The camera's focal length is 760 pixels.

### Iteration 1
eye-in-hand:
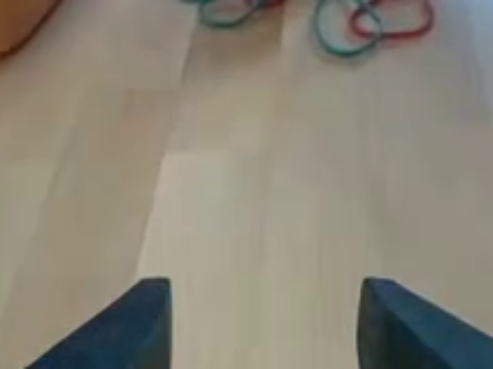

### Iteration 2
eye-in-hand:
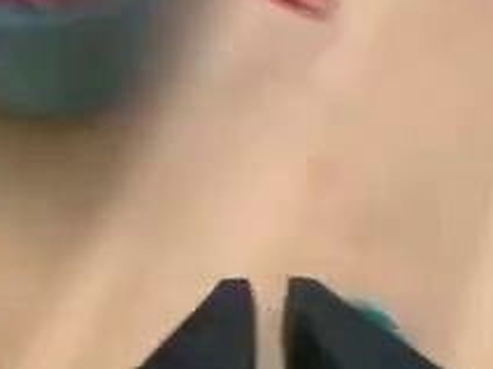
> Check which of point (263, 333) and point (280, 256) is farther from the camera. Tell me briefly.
Looks like point (280, 256).
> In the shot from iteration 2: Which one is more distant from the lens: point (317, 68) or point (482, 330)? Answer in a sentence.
The farther one is point (317, 68).
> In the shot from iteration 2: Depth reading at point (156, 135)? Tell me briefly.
Maybe 21.3 centimeters.
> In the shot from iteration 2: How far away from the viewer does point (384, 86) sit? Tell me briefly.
About 22.2 centimeters from the camera.
